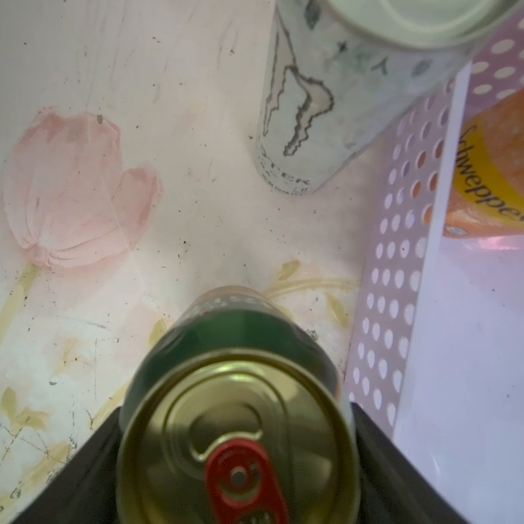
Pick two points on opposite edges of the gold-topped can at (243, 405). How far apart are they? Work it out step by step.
Physical size ≈ 5.1 cm
Endpoints: (123, 405), (339, 405)
Apparent size = 339 - 123 = 216 px
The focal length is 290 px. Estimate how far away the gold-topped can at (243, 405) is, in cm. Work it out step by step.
Distance = focal length * physical size / apparent size = 290 * 5.1 / 216 = 6.8 cm
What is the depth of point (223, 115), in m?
0.21
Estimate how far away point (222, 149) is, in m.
0.21
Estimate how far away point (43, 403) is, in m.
0.21
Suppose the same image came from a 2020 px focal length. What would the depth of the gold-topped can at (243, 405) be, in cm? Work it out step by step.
Distance = focal length * physical size / apparent size = 2020 * 5.1 / 216 = 47.7 cm
